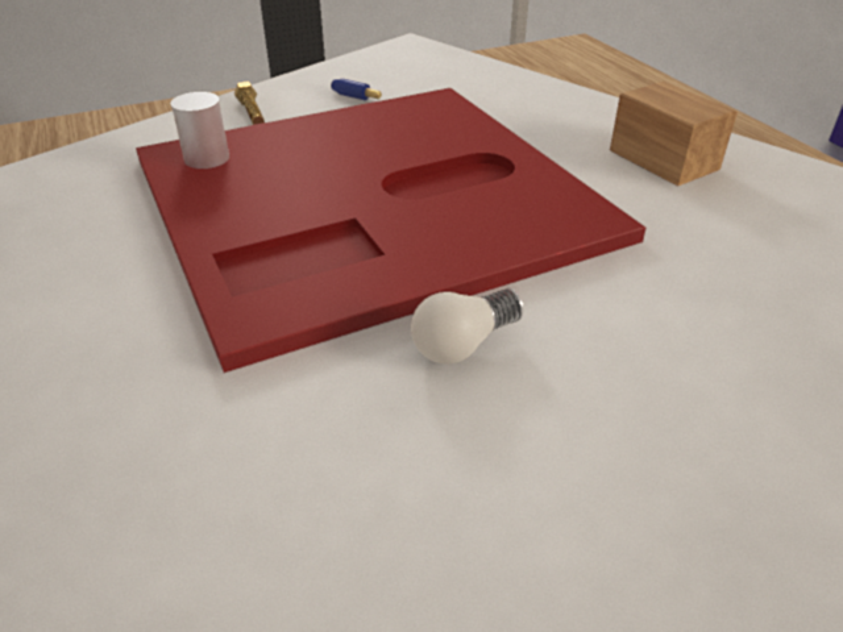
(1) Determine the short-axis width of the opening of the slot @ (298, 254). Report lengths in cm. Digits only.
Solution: 3.5
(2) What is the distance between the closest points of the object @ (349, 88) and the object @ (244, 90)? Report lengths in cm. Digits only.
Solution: 4.9
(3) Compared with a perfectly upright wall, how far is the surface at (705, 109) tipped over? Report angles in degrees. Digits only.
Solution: 90
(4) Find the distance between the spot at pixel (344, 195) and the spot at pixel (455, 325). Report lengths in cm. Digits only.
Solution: 12.8
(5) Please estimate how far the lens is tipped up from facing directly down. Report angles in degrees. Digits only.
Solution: 51
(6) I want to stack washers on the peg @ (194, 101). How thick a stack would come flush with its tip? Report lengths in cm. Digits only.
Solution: 3.2
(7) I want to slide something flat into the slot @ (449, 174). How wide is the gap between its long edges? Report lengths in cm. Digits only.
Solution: 3.2
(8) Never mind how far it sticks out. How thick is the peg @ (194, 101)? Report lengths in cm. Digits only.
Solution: 2.4
